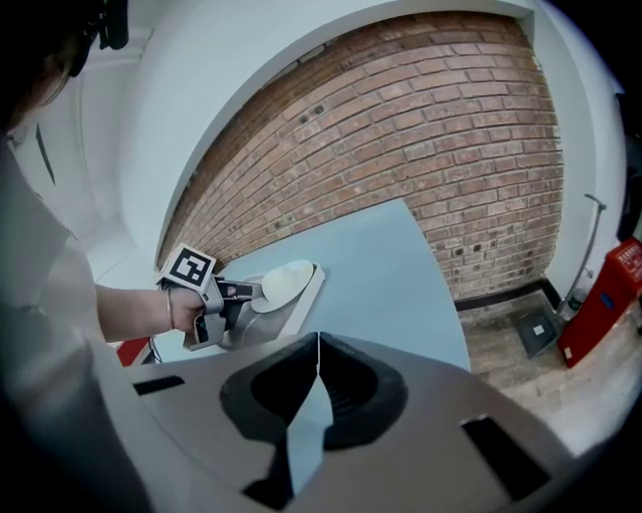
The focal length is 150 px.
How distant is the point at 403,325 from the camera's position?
15.8cm

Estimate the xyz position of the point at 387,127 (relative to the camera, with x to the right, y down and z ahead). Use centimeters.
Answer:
(24.0, -46.6, 41.8)

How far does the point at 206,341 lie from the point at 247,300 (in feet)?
0.354

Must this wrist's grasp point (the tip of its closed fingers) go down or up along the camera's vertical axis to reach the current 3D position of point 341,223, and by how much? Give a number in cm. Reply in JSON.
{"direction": "up", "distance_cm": 18.5}

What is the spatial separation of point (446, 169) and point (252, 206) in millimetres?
938

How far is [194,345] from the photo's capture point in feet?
0.569

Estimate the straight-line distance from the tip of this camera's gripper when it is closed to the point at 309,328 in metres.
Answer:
0.128

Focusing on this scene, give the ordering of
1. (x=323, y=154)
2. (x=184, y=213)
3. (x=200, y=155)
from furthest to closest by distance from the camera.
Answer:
(x=184, y=213) > (x=200, y=155) > (x=323, y=154)

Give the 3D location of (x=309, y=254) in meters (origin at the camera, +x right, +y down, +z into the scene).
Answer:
(-0.035, -0.008, 0.471)

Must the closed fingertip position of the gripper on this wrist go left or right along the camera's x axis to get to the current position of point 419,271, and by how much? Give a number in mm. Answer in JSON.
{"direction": "right", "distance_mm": 161}

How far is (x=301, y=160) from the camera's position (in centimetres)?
58.5

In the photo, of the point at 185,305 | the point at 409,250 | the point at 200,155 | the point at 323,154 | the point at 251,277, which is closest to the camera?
the point at 185,305

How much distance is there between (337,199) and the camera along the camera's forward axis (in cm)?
63.5

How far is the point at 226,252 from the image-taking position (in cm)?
113.3

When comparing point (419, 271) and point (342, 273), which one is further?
point (342, 273)

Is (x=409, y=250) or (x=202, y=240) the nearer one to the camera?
(x=409, y=250)

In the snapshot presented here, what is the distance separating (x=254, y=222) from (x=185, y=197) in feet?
2.481

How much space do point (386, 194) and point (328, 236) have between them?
0.983 feet

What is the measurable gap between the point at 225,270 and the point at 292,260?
0.738 meters

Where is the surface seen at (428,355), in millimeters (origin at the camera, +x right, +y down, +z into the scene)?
(108, 97, 116)

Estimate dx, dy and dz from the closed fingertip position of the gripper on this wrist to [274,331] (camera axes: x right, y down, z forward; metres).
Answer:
(-0.065, 0.062, 0.111)

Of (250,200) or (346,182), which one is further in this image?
(250,200)

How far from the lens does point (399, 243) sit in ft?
0.964

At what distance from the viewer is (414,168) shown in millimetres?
465

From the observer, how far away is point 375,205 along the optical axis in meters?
0.583

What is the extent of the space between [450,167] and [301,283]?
65.7 centimetres

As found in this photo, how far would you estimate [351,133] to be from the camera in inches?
18.50
